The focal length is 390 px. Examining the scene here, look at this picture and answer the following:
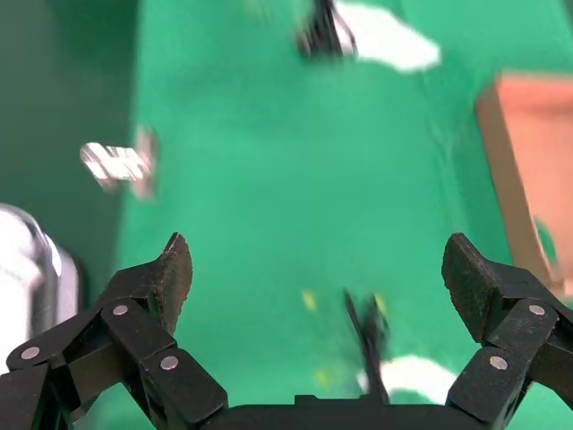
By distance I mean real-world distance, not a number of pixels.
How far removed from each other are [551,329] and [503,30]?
0.587 meters

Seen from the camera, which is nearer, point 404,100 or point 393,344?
point 393,344

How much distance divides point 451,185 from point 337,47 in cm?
21.8

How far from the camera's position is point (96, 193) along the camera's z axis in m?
0.379

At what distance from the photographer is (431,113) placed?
469 mm

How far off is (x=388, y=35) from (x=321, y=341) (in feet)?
1.304

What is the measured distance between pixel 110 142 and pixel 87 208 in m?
0.074

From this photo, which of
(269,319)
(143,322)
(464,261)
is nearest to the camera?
(143,322)

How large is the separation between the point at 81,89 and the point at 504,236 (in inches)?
19.01

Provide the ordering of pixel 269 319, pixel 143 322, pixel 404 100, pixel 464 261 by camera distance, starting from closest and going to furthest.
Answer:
1. pixel 143 322
2. pixel 464 261
3. pixel 269 319
4. pixel 404 100

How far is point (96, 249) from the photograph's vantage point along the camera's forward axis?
0.358m

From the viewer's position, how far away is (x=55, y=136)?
0.397 m

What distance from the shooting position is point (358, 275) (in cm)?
38.1

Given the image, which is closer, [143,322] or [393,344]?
[143,322]

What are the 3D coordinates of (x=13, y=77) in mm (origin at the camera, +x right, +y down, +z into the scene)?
(-292, -147, 418)

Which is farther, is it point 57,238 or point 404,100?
point 404,100

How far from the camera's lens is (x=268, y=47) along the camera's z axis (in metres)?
0.477

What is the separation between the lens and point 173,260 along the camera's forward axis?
126 millimetres

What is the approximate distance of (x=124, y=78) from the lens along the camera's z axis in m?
0.434

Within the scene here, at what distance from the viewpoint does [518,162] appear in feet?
1.339

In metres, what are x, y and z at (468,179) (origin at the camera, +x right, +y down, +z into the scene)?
(0.206, -0.040, 0.439)

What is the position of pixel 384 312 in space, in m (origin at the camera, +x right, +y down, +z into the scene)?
(0.093, 0.093, 0.370)
